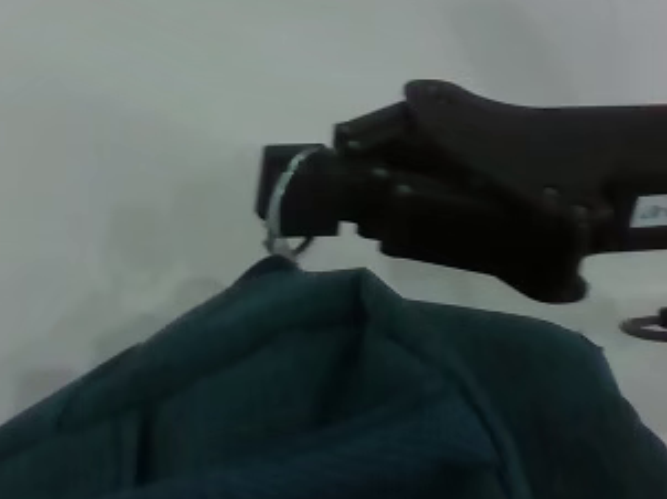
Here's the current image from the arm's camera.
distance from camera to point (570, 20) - 622 mm
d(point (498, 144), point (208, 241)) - 131 mm
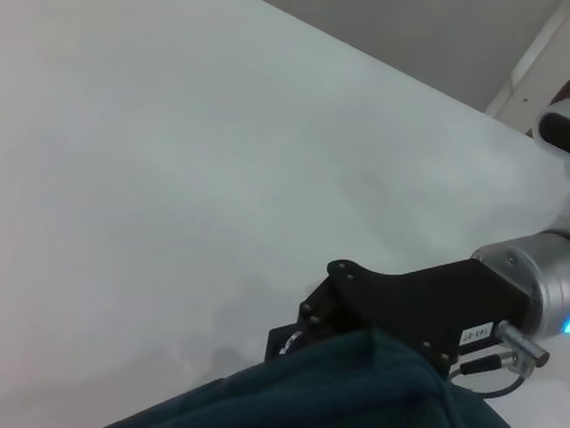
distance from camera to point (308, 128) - 645 mm
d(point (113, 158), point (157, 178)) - 31 mm
